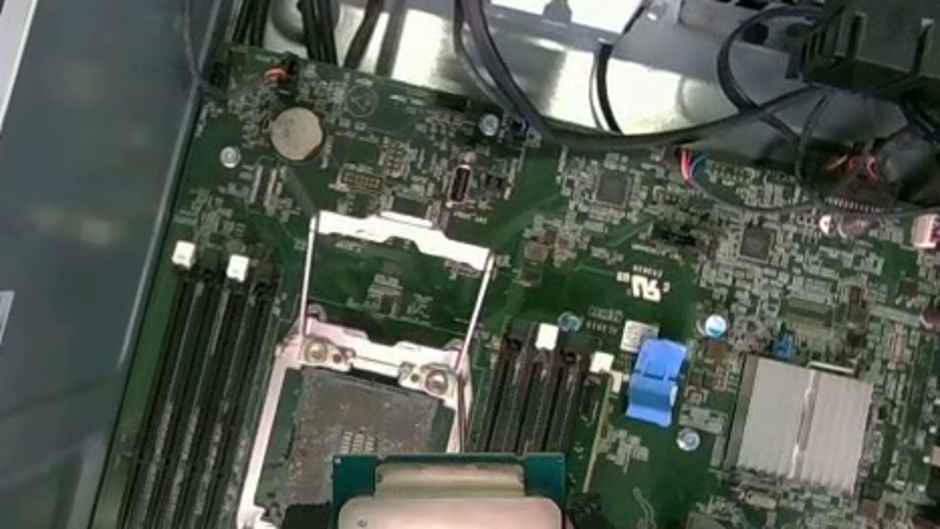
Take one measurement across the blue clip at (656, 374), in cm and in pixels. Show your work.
True span: about 3.0 cm
Opposite edges: (647, 421), (663, 340)
Span in pixels = sqrt((663 - 647)^2 + (421 - 340)^2) = 83 px
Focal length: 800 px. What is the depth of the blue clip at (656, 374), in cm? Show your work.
Distance from the camera = focal length * true span / span in pixels = 800 * 3.0 / 83 = 28.9 cm
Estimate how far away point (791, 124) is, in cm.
31.0
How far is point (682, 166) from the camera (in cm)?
29.2
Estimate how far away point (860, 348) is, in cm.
30.2
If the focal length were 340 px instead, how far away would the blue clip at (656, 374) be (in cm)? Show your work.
Distance from the camera = focal length * true span / span in pixels = 340 * 3.0 / 83 = 12.3 cm
